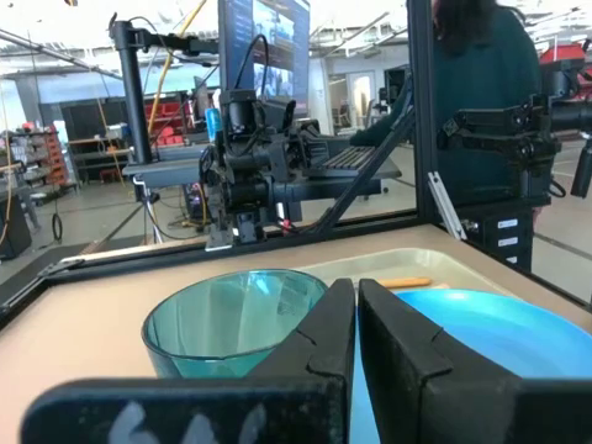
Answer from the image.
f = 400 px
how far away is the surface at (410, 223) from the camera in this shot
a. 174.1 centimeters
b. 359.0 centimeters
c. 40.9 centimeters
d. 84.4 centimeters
d
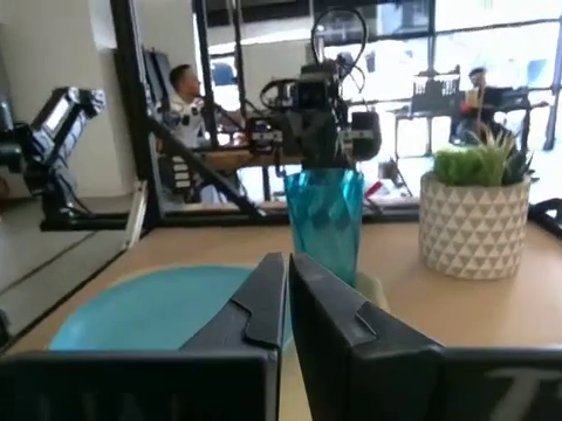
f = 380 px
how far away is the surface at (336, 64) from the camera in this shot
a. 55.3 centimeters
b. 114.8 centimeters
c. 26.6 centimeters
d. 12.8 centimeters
a
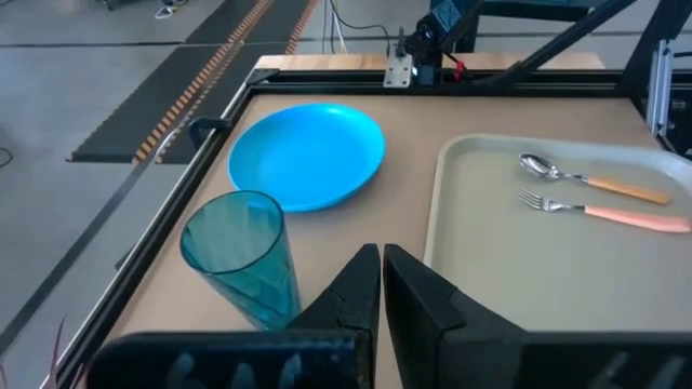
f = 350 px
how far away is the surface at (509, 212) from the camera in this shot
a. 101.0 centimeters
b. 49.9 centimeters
b
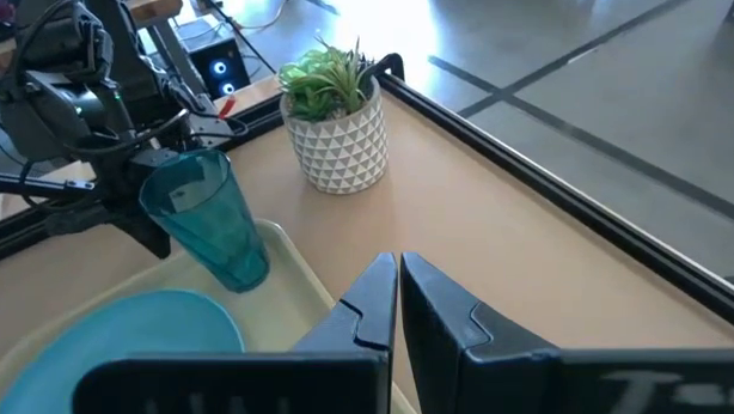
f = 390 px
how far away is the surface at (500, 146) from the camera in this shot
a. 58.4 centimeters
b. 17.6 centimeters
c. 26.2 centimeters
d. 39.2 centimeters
a
